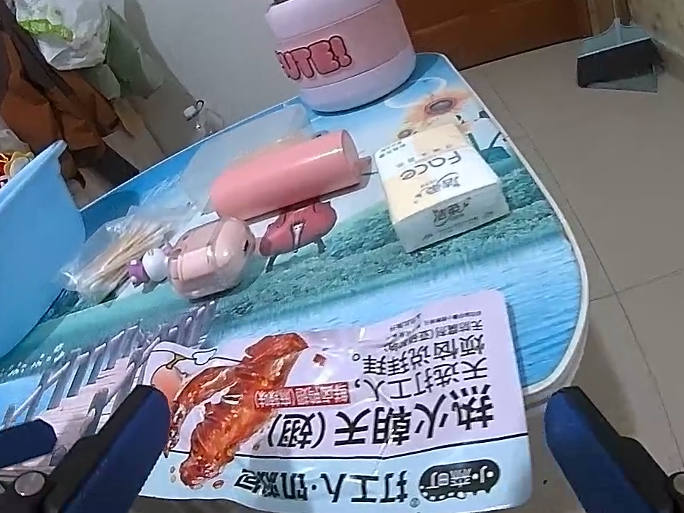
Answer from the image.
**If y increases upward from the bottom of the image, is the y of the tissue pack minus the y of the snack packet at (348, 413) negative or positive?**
positive

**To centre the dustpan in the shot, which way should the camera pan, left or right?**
right

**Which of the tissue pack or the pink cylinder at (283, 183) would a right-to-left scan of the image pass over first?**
the tissue pack

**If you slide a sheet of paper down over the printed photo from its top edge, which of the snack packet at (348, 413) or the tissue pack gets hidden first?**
the tissue pack

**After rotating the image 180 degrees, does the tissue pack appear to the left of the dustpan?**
no

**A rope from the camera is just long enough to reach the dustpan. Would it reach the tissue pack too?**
yes

